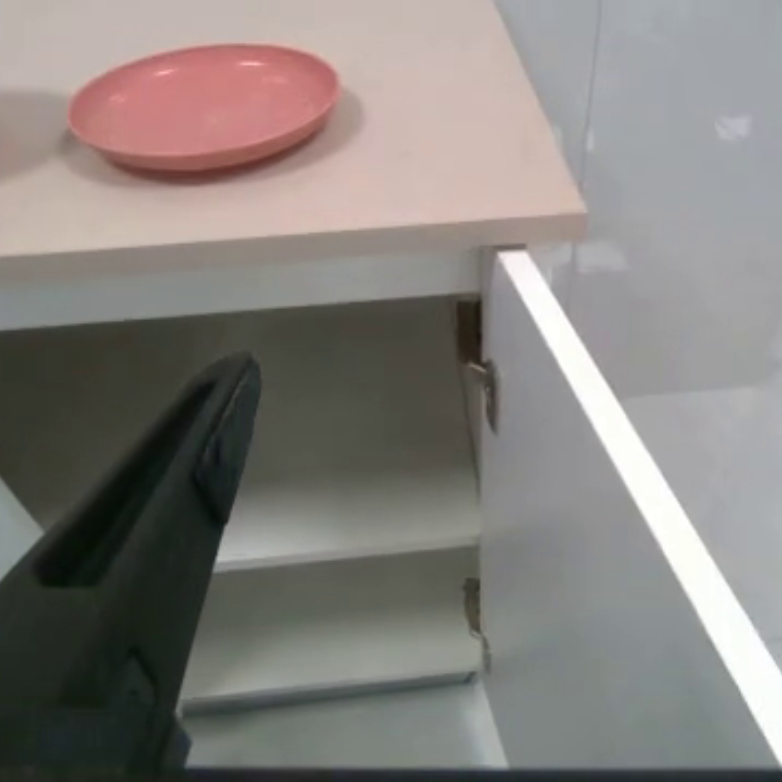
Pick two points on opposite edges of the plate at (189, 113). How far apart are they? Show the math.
Real span ~ 15.9 cm
Edges: (70, 126), (336, 99)
Apparent span = sqrt((336 - 70)**2 + (126 - 99)**2) = 267 px
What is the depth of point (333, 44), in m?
0.54
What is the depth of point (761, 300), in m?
1.28
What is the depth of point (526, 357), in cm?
37.0
